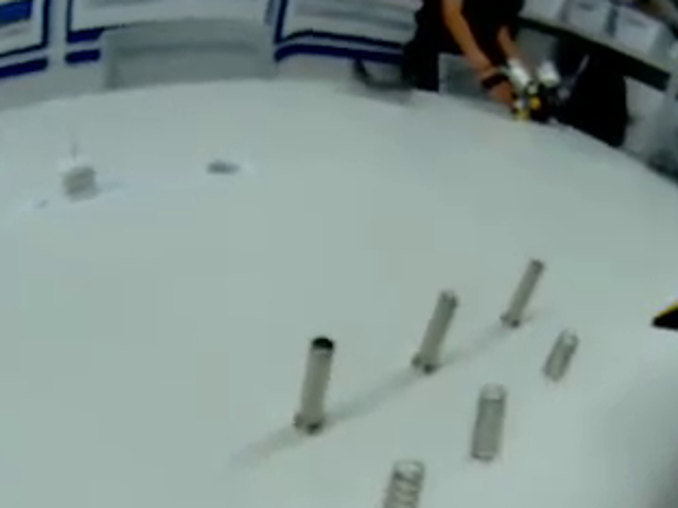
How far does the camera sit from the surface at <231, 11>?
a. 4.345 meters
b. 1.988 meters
b
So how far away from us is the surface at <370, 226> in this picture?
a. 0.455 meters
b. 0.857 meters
a
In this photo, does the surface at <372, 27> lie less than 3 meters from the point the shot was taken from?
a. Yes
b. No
a
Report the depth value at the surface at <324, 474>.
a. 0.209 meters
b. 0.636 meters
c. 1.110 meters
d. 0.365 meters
a
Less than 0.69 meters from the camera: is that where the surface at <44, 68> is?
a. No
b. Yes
a
